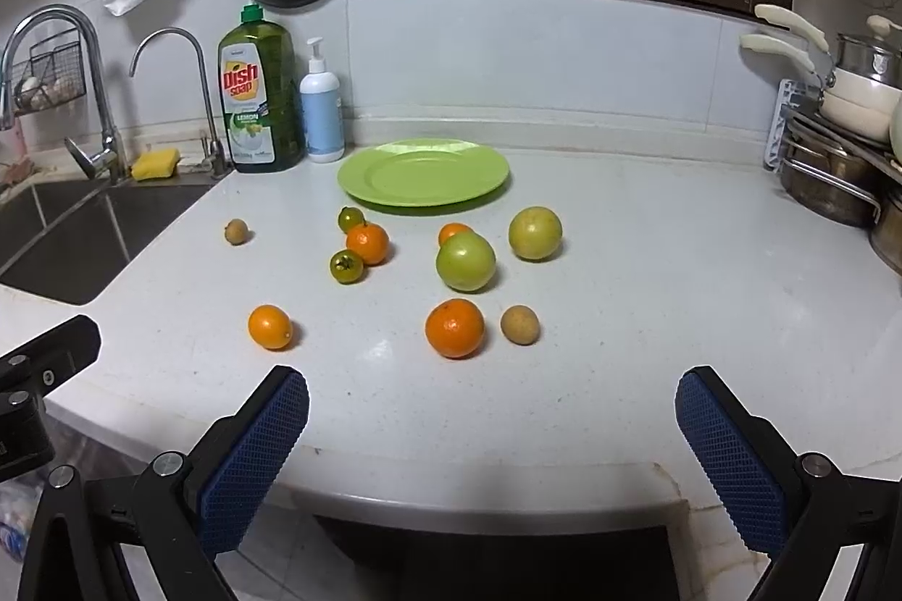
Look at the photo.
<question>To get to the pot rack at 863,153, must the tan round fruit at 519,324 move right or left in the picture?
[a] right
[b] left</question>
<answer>a</answer>
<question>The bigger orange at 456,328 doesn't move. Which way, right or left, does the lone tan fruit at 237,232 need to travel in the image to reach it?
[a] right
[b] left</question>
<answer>a</answer>
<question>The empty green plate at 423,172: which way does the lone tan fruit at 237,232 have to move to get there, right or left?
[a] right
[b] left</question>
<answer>a</answer>
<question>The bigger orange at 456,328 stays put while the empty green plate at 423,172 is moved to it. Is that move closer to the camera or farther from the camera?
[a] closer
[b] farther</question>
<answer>a</answer>
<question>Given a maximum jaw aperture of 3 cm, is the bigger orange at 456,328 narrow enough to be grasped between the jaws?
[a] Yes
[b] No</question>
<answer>b</answer>
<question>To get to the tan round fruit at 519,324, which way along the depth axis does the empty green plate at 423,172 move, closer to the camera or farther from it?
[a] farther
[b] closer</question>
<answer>b</answer>
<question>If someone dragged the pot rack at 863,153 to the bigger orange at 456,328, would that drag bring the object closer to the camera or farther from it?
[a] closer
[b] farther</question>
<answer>a</answer>
